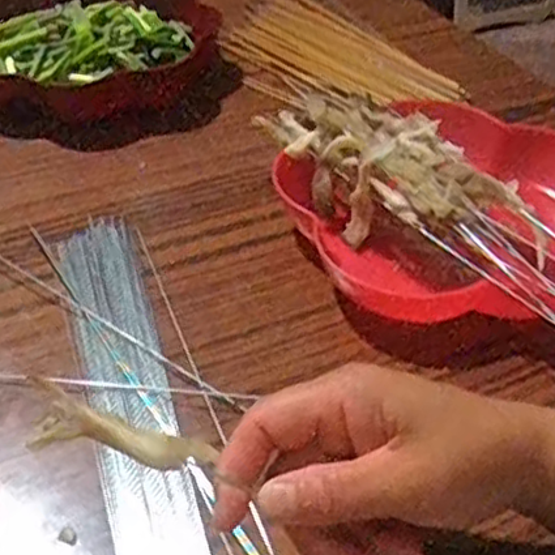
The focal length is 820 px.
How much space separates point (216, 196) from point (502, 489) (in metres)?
0.32

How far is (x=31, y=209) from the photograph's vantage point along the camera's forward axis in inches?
21.27

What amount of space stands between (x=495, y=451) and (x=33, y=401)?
0.24 m

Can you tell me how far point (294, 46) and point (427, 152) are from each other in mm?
258

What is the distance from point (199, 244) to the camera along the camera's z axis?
20.25 inches

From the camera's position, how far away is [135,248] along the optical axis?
1.655ft

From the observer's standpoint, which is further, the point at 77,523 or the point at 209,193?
the point at 209,193

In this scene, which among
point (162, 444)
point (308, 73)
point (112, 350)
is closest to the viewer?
point (162, 444)

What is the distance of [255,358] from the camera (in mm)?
438

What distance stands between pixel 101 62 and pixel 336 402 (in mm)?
432

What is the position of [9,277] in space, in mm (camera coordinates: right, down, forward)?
(-156, 0, 480)

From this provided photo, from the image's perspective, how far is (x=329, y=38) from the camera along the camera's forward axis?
0.72 m

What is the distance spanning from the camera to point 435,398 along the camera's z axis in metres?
0.29

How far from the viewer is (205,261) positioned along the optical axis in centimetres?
49.9

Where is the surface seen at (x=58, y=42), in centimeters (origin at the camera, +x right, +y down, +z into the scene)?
(-17.1, -18.3, 64.2)

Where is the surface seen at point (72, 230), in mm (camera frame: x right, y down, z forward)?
(-129, -29, 517)

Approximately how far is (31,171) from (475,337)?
0.33m

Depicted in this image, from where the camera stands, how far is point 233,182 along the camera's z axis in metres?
0.56

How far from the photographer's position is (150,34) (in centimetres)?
69.0

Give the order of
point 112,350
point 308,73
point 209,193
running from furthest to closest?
1. point 308,73
2. point 209,193
3. point 112,350

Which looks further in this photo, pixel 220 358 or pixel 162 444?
pixel 220 358

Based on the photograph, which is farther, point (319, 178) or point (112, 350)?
point (319, 178)

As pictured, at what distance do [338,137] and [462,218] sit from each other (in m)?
0.10
